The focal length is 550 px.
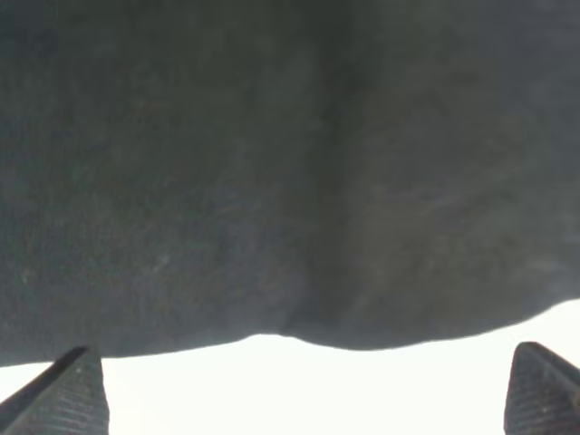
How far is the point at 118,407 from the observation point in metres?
0.191

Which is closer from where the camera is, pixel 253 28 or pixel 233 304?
pixel 253 28

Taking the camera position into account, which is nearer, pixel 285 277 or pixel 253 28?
pixel 253 28

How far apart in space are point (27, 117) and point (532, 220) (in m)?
0.126

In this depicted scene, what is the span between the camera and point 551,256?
5.93 inches

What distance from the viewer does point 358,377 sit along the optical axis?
0.181 m

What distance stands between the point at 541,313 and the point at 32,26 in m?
0.151

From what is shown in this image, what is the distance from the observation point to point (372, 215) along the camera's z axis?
14.3 cm

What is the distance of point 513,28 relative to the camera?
0.116m

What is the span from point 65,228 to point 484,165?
10.8cm

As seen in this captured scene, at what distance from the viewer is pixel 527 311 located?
16.2cm

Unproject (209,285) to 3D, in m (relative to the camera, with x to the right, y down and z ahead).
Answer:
(-0.024, 0.019, 0.158)

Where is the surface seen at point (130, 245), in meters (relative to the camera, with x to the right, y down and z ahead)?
(-0.044, 0.007, 0.150)

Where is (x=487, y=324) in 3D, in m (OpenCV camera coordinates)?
(0.058, 0.032, 0.166)

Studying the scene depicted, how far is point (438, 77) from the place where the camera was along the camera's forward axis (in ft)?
0.398

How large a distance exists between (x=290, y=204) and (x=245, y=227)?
0.014 metres

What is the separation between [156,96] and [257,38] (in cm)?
2.7

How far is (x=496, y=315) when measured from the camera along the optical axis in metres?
0.164

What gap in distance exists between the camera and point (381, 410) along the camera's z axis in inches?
7.41

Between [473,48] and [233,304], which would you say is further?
[233,304]

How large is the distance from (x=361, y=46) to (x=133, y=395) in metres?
0.135
